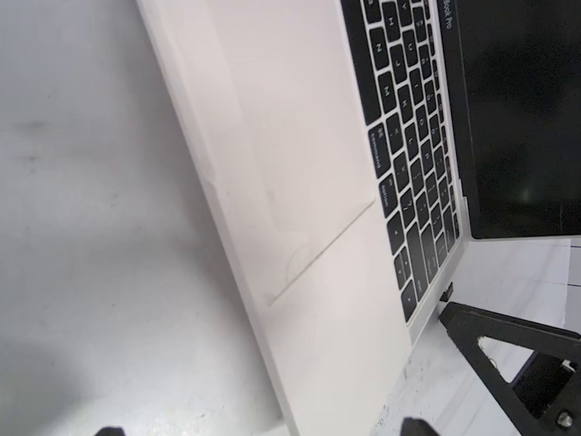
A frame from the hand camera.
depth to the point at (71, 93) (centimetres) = 9.2
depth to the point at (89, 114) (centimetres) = 9.6
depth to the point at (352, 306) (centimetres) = 18.0
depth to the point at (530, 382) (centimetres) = 22.9
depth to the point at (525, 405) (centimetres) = 21.7
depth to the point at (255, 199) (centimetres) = 13.3
